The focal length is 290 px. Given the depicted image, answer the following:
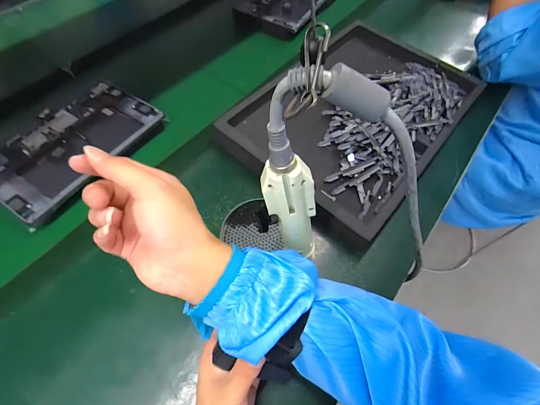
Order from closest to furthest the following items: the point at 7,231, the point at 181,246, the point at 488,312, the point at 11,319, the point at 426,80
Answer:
the point at 181,246 < the point at 11,319 < the point at 7,231 < the point at 426,80 < the point at 488,312

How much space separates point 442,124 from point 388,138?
0.350 feet

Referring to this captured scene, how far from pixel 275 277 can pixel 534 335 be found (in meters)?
1.254

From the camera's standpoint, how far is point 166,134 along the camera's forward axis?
1.637 ft

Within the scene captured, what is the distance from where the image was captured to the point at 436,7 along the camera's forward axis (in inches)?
28.82

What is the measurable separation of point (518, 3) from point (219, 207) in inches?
23.30

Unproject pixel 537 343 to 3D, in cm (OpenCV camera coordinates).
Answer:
(91.9, 48.4, 98.5)

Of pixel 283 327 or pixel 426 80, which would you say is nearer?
pixel 283 327

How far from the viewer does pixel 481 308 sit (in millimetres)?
1098

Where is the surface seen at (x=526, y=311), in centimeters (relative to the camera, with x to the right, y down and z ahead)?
(88.8, 37.7, 99.4)

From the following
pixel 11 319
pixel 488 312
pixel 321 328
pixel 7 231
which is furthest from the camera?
pixel 488 312

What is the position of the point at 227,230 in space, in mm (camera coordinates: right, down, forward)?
(-59, 38, 400)

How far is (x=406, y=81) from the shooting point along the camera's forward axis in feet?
1.680

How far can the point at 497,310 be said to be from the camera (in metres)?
1.062

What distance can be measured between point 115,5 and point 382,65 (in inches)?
28.31

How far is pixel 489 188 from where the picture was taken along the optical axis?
69.0cm

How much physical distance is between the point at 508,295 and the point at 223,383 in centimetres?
119.7

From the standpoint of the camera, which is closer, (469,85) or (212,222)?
(212,222)

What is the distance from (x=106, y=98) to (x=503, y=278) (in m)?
1.314

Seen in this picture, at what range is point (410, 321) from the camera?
0.849 ft

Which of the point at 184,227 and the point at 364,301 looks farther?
the point at 364,301

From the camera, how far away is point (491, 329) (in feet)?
3.545

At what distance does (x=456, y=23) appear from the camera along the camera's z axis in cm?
70.3
